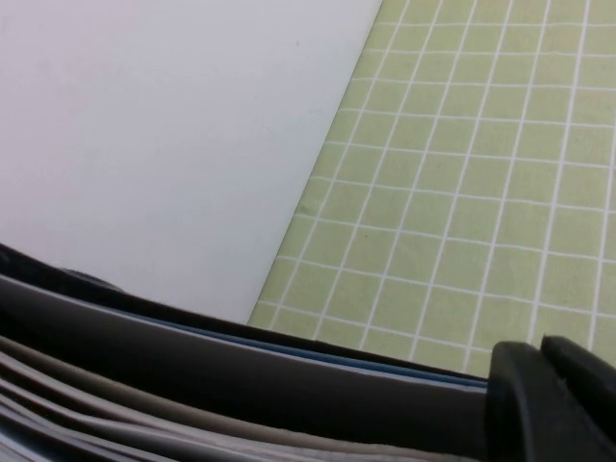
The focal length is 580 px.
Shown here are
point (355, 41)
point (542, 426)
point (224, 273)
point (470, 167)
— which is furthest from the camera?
point (355, 41)

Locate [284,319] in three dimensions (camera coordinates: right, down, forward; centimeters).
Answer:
(-2.2, 7.1, 50.6)

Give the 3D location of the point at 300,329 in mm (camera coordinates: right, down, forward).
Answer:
(-8, 79, 496)

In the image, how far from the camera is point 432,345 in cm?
46.1

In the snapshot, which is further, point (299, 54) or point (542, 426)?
point (299, 54)

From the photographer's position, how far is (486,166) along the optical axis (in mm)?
554

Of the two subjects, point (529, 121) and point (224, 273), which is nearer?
point (224, 273)

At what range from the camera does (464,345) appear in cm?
45.6

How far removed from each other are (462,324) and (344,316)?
0.096 meters

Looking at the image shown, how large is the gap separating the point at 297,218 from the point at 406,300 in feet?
0.466

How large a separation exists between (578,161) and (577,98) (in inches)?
3.16

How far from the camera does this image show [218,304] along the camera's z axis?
468 millimetres

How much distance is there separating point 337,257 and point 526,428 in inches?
17.62

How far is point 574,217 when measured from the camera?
0.501 m

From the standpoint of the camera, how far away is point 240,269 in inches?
19.41

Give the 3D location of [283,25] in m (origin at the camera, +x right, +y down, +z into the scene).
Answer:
(-0.023, -0.182, 0.507)

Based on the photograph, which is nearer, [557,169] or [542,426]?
[542,426]

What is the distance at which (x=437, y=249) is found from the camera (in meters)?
0.512

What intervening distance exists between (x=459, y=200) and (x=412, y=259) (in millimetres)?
75

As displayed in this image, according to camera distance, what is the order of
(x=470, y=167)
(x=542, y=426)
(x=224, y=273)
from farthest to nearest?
1. (x=470, y=167)
2. (x=224, y=273)
3. (x=542, y=426)

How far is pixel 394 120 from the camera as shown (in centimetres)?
62.0

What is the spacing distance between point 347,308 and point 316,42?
0.262 meters

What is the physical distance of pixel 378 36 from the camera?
710 millimetres
